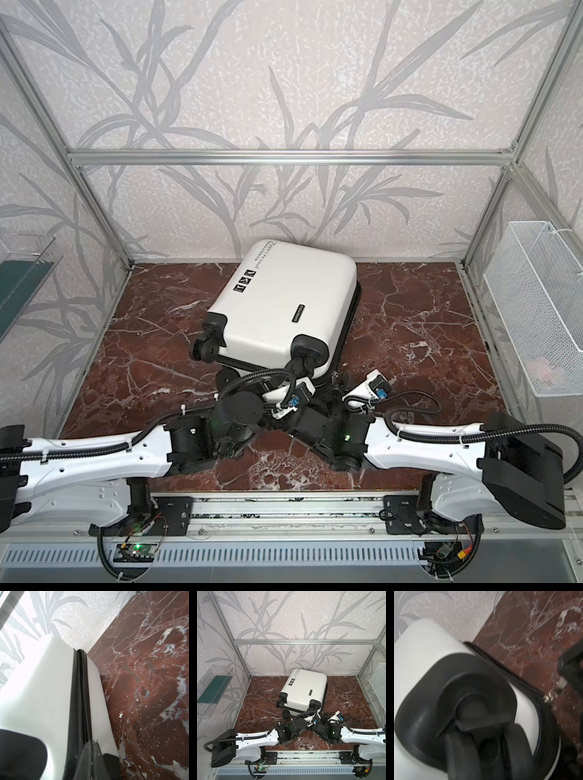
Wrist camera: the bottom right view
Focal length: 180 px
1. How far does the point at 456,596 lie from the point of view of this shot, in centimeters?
68 centimeters
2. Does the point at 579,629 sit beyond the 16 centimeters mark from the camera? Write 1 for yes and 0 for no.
1
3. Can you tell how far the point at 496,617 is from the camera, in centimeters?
66 centimeters
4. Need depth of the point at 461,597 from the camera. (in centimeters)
69 centimeters
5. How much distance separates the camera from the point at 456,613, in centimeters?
68 centimeters
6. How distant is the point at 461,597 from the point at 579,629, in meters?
0.45 meters
